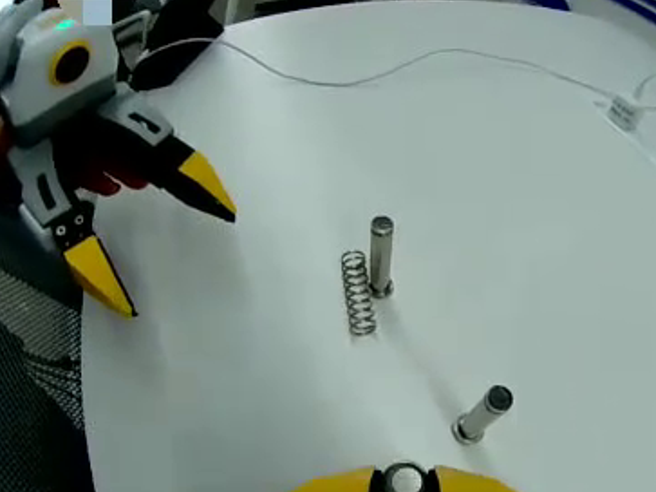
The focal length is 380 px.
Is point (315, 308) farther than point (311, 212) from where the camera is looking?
No

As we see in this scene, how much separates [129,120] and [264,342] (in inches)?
6.58

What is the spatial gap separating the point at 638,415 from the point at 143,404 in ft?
1.00

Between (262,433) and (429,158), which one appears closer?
(262,433)

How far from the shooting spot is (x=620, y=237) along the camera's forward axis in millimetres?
245

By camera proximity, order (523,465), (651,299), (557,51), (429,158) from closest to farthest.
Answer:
1. (523,465)
2. (651,299)
3. (429,158)
4. (557,51)

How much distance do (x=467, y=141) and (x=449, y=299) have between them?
0.17 metres

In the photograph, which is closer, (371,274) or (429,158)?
(371,274)

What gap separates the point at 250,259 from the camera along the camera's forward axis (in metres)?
0.26

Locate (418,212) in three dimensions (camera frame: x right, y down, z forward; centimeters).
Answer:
(6.5, -2.5, 27.4)

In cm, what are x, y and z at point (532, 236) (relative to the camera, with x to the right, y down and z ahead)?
(14.8, -1.0, 25.2)

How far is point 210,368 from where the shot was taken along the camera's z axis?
0.697 feet

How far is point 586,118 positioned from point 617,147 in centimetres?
5.7

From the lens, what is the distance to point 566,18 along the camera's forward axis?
67.4 cm

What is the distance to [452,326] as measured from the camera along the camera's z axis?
0.701 feet

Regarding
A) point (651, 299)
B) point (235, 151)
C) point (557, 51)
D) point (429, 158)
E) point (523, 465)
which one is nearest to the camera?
point (523, 465)

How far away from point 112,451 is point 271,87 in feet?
1.28

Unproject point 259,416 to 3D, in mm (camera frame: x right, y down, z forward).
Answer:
(-41, 91, 192)

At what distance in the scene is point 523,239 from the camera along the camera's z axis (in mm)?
251

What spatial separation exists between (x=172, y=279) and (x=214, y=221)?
0.06 m

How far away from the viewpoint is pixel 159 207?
307mm

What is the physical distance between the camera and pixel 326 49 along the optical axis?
1.602ft

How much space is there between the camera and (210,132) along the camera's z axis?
1.218 feet
